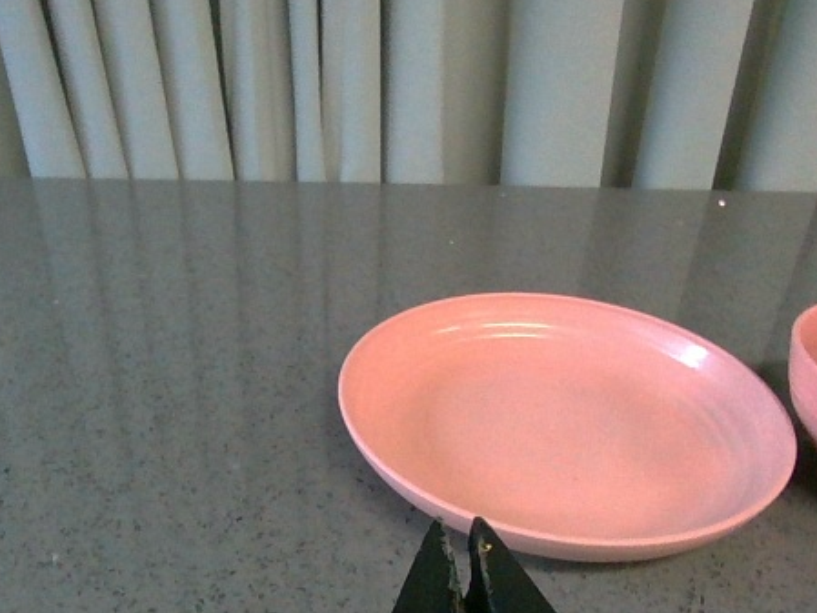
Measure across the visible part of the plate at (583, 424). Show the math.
True size ≈ 18.1 cm
Edge pixels: (338, 399), (793, 456)
Size in the image = √((793 - 338)² + (456 - 399)²) = 459 px
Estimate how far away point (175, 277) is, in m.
0.494
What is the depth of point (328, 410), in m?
0.354
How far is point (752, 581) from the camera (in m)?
0.264
